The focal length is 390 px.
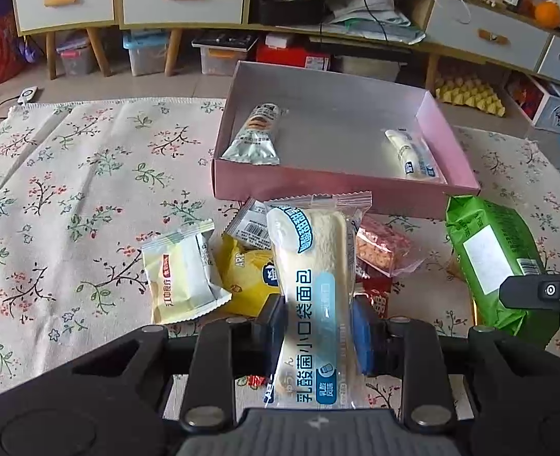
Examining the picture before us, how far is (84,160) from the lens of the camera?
1.191 ft

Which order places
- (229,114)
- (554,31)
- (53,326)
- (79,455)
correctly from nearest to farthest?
(79,455) < (53,326) < (229,114) < (554,31)

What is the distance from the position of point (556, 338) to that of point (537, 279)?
18.0 cm

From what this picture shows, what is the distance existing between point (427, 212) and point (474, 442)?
0.330 m

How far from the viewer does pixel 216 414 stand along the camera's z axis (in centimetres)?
6.3

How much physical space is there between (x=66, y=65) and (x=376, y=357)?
4.538 ft

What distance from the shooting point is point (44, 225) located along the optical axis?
30.4 centimetres

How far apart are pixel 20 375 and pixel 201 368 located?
0.233 meters

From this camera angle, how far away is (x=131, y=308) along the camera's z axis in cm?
26.6

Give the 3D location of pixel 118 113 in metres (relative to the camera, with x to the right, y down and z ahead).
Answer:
(-0.196, -0.134, 0.419)

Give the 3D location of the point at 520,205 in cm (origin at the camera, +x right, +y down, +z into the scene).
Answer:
(28.6, -2.6, 39.3)

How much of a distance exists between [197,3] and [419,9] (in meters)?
0.674

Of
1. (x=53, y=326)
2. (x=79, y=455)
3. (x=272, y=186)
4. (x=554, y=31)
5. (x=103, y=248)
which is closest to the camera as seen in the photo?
(x=79, y=455)

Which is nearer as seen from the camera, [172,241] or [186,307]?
[186,307]

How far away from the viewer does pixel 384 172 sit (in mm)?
400

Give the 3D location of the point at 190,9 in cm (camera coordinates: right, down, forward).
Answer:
(-27.2, -62.0, 95.5)

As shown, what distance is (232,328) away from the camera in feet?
0.333

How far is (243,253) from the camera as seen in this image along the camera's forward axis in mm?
283

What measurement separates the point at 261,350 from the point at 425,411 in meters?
0.050

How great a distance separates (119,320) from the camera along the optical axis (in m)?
0.258

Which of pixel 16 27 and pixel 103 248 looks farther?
pixel 16 27

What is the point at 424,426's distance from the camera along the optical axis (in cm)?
5.7

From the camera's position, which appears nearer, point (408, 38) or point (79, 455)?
point (79, 455)
